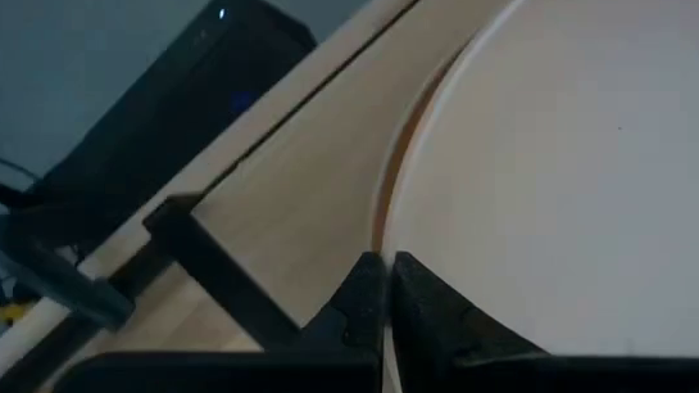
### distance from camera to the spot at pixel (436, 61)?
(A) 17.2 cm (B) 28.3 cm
(B)

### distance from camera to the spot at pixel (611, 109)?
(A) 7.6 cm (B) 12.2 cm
(B)

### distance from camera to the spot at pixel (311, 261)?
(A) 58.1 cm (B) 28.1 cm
(B)

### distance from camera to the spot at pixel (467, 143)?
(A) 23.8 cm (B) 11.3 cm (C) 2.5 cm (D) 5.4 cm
(B)

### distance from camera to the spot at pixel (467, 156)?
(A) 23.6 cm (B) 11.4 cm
(B)

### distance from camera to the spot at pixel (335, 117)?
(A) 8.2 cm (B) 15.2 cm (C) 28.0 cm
(C)

